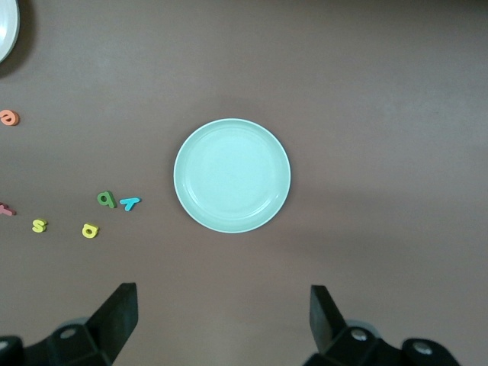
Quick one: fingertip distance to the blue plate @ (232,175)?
36.4 cm
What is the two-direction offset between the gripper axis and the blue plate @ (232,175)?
0.9 cm to the left / 3.3 cm up
